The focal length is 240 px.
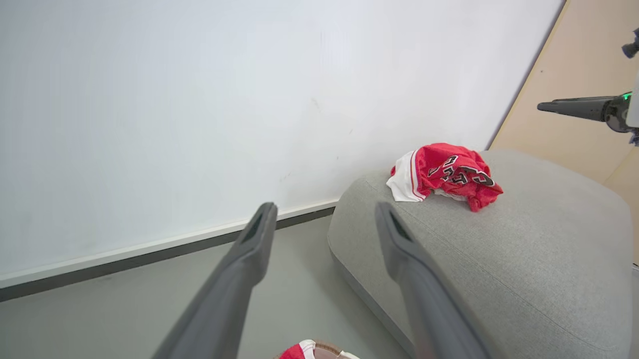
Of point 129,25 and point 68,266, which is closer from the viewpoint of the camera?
point 129,25

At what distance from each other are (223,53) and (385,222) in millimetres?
545

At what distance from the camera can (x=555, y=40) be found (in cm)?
112.3

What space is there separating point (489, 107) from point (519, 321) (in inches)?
51.16

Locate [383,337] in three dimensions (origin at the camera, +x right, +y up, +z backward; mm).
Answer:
(154, -362, -594)

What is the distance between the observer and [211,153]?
0.584 m

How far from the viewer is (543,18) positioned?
1132mm

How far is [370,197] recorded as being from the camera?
0.552 metres

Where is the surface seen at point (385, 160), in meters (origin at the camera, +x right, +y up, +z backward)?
(0.267, 0.129, -1.010)

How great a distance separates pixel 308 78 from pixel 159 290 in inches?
25.39

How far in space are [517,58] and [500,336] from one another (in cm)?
143.2

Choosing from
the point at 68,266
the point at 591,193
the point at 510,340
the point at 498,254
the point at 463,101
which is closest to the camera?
the point at 510,340

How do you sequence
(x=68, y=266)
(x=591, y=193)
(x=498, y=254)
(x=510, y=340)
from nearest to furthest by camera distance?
(x=510, y=340), (x=498, y=254), (x=68, y=266), (x=591, y=193)

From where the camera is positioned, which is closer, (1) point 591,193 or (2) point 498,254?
(2) point 498,254

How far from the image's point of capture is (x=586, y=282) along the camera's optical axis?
0.369 metres

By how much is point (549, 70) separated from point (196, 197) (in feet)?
5.618

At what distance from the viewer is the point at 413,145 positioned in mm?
1059

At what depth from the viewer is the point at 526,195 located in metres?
0.568

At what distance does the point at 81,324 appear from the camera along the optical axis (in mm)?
475

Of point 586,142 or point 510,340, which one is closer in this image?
point 510,340

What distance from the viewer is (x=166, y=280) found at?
1.980 feet

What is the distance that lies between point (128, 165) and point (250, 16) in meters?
0.398

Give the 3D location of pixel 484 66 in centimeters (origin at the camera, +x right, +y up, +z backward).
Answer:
(72.9, 55.8, -105.3)
